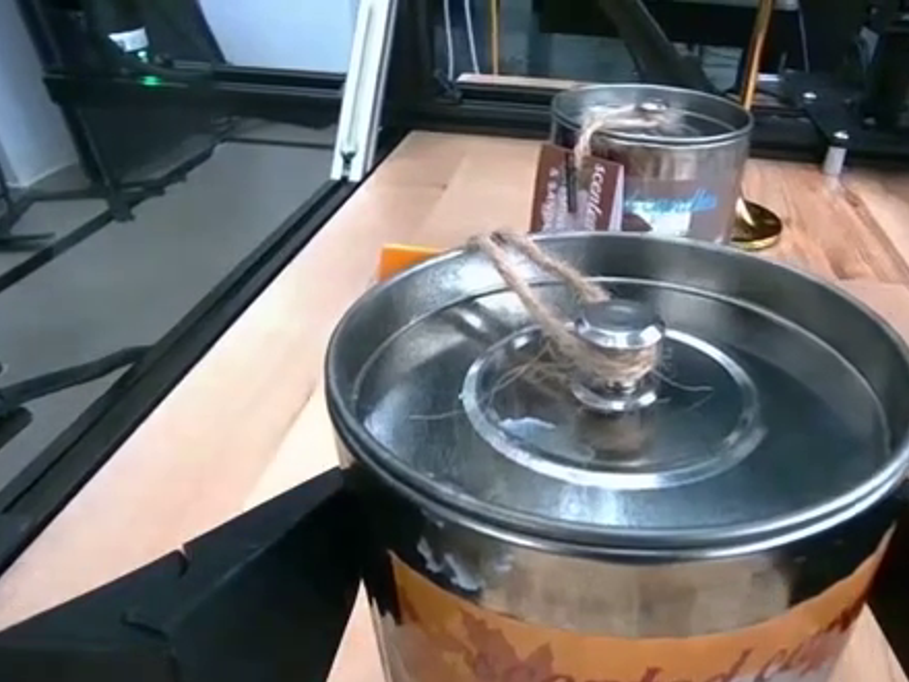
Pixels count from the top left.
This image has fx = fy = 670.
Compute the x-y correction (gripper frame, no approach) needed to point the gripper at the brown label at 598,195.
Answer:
Move the gripper 0.2 in right and 1.3 in up.
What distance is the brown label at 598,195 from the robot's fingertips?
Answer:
5.5 in in a straight line.
